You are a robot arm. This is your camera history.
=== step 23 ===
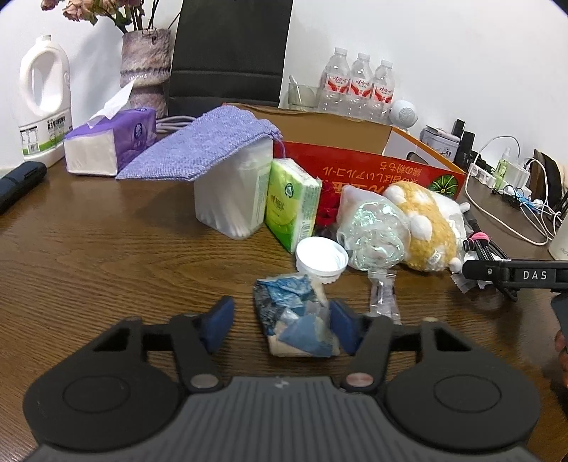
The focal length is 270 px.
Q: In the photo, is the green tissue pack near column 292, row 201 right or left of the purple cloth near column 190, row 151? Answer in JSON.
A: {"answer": "right"}
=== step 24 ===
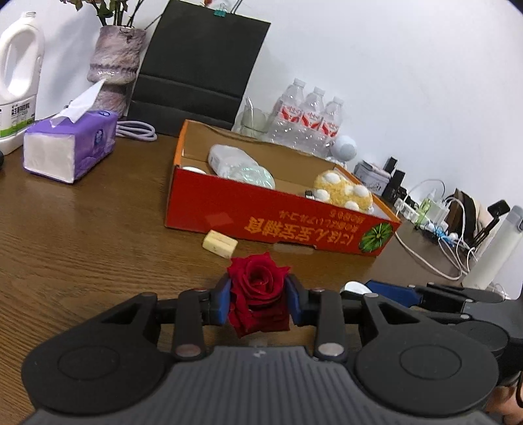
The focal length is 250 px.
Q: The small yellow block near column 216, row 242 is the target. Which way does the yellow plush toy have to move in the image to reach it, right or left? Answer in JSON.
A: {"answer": "left"}
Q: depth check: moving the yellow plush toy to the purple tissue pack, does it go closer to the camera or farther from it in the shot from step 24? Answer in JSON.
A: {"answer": "closer"}
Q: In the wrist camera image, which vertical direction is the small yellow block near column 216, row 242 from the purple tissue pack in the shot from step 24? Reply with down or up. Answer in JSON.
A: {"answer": "down"}
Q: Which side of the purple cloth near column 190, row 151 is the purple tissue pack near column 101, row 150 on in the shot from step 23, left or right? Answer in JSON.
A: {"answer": "left"}
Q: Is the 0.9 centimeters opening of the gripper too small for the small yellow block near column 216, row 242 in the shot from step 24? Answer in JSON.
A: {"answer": true}
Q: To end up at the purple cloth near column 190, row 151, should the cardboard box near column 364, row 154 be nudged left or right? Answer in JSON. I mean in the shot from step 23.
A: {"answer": "left"}
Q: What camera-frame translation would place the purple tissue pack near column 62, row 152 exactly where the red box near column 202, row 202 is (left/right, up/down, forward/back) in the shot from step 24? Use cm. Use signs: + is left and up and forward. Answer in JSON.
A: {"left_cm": -17.7, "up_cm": -6.2, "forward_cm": 2.4}
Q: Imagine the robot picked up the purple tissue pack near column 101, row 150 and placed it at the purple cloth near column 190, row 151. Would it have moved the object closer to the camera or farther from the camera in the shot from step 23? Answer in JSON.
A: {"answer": "closer"}
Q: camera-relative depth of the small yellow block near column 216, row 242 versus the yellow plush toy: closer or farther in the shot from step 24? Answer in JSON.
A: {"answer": "closer"}
